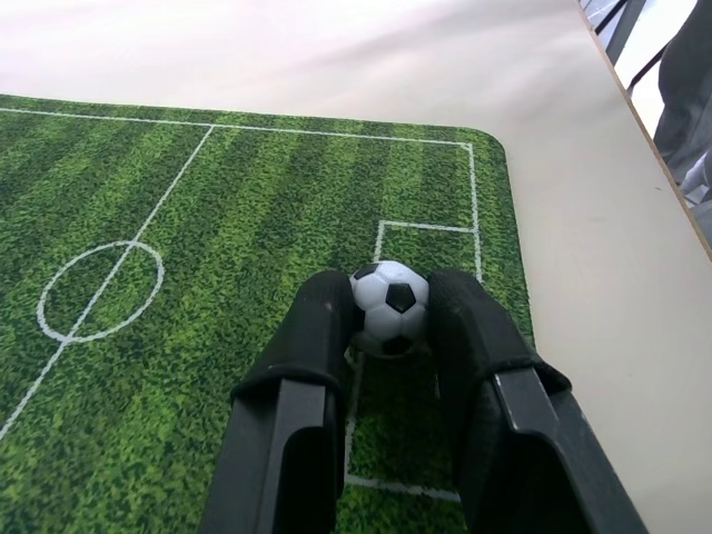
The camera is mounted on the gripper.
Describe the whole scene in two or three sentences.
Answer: Two dark gripper fingers reach over a green mat printed like a soccer field, with a small black and white soccer ball between their tips. The mat has white lines, including a circle crossed by a line, and lies on a pale, off-white surface. Part of what looks like grey clothing is visible beyond the surface's edge at the upper right.
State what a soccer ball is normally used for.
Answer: It is normally kicked around in a game of soccer.
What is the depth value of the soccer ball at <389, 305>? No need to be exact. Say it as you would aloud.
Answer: ninety-two millimetres
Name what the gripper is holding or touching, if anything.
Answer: A small soccer ball
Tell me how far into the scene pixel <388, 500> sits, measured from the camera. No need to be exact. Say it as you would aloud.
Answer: eighty-four millimetres
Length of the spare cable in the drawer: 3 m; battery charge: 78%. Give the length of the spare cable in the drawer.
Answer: 3 m
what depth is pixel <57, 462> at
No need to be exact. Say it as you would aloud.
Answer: ninety-three millimetres
